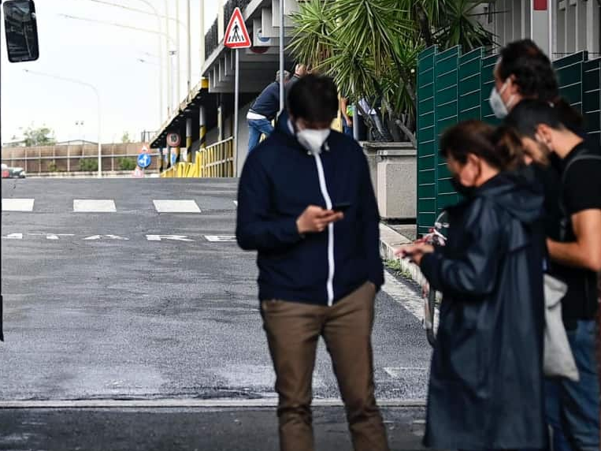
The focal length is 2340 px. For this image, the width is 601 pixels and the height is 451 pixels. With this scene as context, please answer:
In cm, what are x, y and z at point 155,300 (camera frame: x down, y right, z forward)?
(67, -130, 2107)

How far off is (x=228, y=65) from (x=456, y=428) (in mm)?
60595

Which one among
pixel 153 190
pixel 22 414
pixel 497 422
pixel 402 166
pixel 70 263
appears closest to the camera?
pixel 497 422

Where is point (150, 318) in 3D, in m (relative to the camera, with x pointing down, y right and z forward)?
(0.77, -1.24, 19.32)

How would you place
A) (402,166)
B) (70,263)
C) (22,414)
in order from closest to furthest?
1. (22,414)
2. (70,263)
3. (402,166)

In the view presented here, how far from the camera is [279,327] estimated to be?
360 inches

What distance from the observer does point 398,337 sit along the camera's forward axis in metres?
18.0

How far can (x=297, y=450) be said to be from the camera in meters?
9.16

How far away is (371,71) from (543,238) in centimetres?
2432

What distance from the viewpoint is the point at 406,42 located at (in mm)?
32416

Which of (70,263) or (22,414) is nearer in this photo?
(22,414)

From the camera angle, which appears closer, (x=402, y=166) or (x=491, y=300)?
(x=491, y=300)

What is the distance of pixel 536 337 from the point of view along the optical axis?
781 centimetres

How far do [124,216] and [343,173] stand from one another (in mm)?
26314

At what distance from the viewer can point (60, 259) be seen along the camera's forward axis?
26.2 meters

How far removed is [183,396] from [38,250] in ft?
44.7

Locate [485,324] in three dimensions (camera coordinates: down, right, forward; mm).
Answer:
(325, 609, 7751)

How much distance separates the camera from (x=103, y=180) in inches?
2126

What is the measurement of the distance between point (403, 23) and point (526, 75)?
78.7 feet

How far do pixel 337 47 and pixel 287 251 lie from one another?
2350cm

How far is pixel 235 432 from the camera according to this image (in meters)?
12.6

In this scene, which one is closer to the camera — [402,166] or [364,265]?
[364,265]

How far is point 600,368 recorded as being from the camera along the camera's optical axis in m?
8.78
